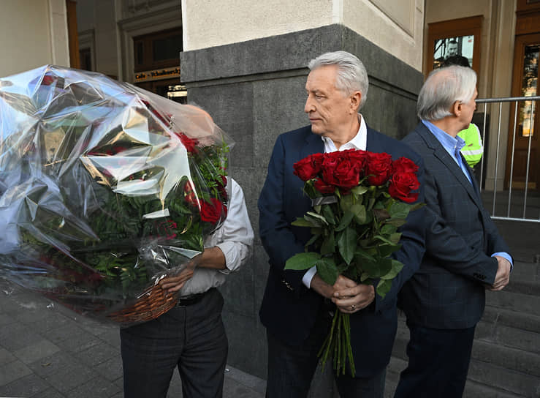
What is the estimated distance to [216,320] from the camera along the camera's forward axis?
1896 mm

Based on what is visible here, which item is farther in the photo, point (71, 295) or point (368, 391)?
point (368, 391)

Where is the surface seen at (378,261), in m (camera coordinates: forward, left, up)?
(1.35, -0.37, -0.21)

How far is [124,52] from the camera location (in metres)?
9.83

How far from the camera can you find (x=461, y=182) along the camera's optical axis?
6.64 feet

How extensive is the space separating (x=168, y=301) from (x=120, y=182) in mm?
541

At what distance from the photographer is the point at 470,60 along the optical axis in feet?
25.8

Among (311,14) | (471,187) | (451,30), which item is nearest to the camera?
(471,187)

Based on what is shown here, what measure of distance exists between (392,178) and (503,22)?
797 cm

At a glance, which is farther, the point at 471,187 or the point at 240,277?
the point at 240,277

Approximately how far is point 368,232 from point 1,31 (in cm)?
671

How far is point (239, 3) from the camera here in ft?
9.75

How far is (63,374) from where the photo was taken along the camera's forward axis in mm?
3209

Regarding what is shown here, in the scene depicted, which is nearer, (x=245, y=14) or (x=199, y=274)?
(x=199, y=274)

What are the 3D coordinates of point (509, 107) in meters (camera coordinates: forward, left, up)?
(7.47, -4.51, 1.72)

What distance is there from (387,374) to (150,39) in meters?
8.96

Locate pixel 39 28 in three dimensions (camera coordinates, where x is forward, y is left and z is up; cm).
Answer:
(630, 366, 271)

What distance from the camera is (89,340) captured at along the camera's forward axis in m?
3.74

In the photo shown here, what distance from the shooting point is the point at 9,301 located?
4.59 meters

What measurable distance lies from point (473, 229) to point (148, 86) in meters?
9.00

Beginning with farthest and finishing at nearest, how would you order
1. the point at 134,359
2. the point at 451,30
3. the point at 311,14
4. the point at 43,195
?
1. the point at 451,30
2. the point at 311,14
3. the point at 134,359
4. the point at 43,195

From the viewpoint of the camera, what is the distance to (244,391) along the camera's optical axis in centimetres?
301

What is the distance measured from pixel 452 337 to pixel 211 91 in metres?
2.35
